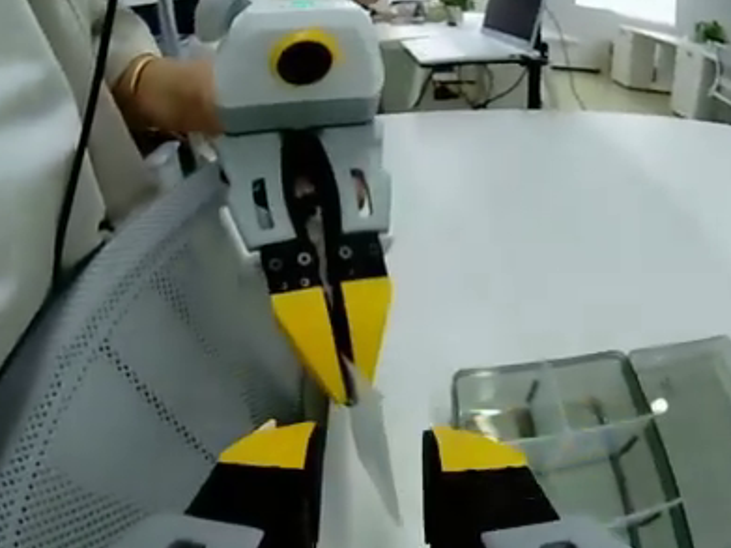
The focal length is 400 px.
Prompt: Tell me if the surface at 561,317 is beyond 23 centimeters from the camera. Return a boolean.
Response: true

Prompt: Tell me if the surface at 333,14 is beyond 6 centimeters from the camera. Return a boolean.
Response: true

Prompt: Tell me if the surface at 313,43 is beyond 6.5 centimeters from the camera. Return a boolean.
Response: true

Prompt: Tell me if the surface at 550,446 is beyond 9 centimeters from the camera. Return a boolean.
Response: true

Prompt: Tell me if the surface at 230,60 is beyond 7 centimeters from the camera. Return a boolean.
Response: true

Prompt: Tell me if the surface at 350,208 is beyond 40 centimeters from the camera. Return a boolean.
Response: false

